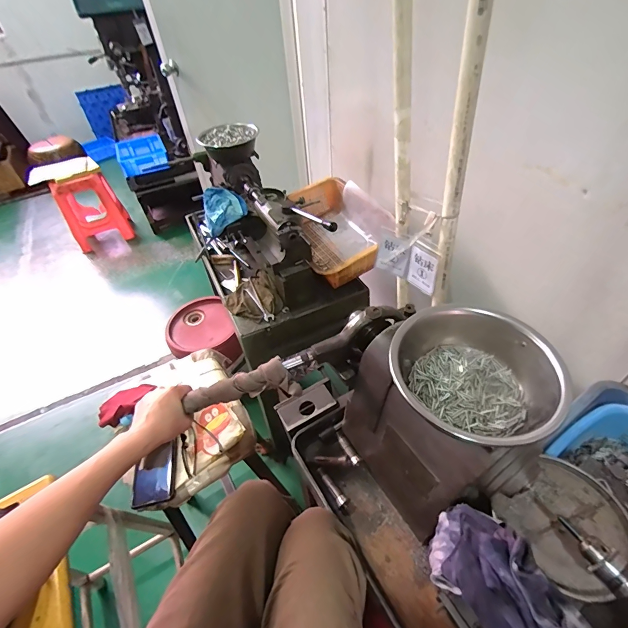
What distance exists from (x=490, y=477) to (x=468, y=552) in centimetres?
8.0

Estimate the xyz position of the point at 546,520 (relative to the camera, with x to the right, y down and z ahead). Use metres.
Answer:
(0.282, 0.250, 0.424)

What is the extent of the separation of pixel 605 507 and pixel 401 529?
0.28 metres

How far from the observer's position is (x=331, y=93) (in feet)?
4.01

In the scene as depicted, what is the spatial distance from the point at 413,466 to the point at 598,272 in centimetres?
51.2

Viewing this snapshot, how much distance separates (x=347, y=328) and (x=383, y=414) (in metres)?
0.14

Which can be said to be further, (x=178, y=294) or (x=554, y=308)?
(x=178, y=294)

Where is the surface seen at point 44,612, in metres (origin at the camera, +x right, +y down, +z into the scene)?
(-0.388, 0.431, 0.504)

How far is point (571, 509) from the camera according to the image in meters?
0.43

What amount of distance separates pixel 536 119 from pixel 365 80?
583 mm

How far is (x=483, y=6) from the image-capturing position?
0.36m

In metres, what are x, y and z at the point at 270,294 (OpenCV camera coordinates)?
(-0.117, -0.052, 0.940)

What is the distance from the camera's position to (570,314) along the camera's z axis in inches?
28.75

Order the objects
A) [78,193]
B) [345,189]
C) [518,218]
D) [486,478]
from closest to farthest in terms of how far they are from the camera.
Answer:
[486,478] < [518,218] < [345,189] < [78,193]

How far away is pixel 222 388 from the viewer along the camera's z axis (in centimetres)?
52.2

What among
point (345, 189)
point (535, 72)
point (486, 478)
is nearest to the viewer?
point (486, 478)

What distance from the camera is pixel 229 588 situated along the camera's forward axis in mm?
416

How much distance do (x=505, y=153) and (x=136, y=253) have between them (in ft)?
8.37

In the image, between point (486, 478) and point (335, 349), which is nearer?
point (486, 478)

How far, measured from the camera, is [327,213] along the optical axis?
4.038 feet

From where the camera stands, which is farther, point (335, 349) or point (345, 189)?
point (345, 189)

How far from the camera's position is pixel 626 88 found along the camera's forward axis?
0.53m

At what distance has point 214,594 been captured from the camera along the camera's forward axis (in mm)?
409
